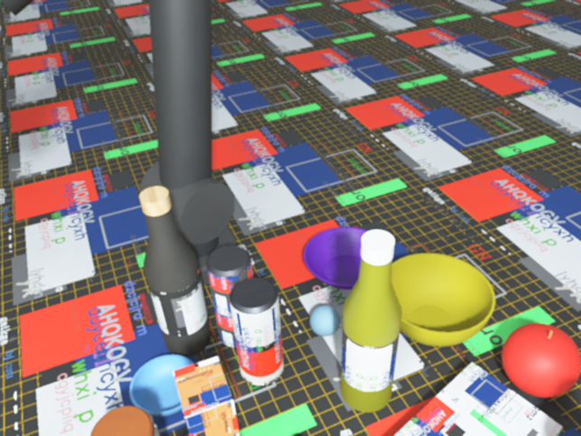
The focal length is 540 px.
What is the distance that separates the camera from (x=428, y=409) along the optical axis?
57.4 cm

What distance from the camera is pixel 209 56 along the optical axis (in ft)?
2.097

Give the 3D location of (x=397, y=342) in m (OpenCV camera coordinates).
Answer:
(0.111, 0.130, 0.556)

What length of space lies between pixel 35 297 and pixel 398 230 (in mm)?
555

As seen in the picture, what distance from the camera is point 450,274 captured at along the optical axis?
28.59 inches

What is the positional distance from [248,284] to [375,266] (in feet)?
0.526

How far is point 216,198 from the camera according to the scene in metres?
0.722

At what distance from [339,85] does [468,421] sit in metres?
0.918

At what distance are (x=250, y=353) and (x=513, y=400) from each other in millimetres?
292

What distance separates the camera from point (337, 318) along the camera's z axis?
0.680 meters

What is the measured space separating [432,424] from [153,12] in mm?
540

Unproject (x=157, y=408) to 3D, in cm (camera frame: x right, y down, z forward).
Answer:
(-15.3, 21.9, 61.9)

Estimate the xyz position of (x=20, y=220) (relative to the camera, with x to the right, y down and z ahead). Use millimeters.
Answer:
(-463, 4, 922)

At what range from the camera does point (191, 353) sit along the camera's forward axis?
679 mm

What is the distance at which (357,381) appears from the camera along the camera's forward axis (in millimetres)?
580

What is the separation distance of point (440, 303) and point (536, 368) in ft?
0.556

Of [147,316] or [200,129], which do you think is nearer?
[200,129]

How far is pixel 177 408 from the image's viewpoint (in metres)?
0.597

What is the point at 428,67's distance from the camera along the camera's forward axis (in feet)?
4.500
